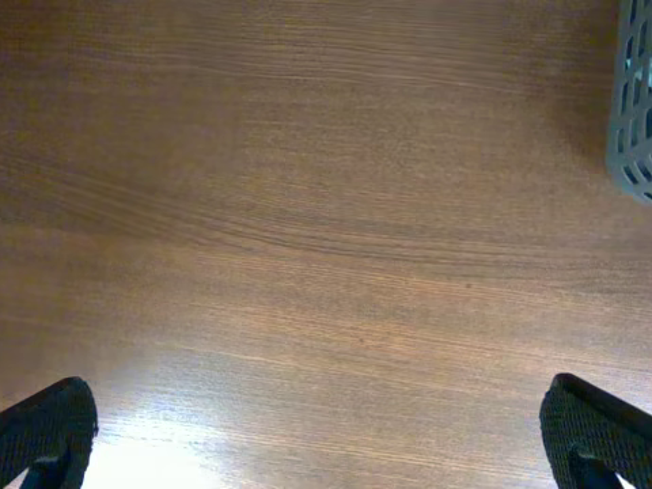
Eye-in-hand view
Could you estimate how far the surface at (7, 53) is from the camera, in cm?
47.2 cm.
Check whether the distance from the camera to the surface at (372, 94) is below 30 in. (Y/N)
Y.
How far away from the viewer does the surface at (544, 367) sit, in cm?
38.4 cm.
